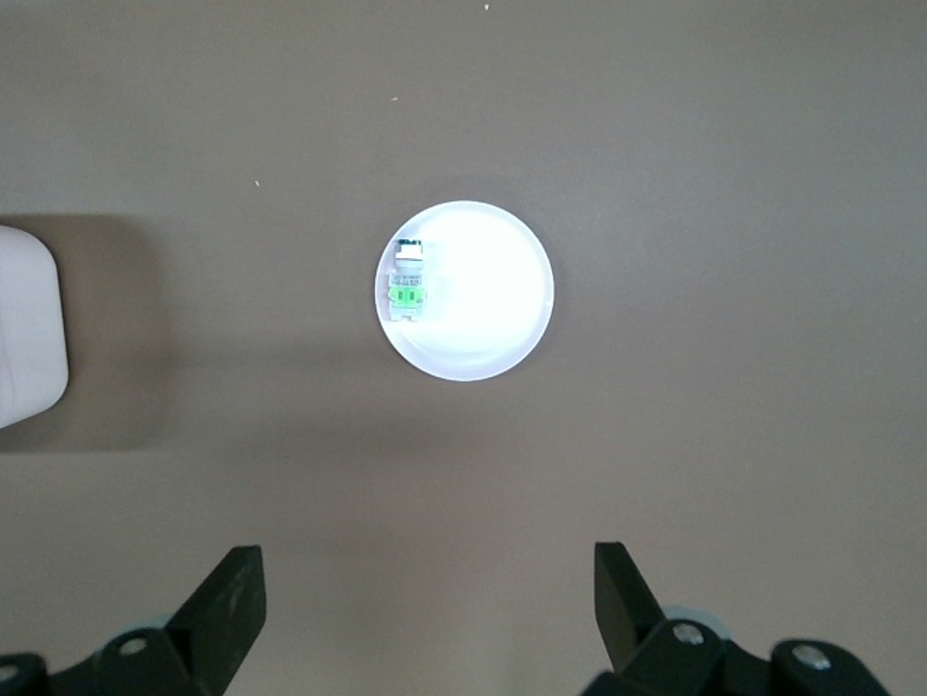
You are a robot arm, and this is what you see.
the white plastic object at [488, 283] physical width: 7.2 inches.
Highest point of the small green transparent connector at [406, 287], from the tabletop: 1.1 inches.
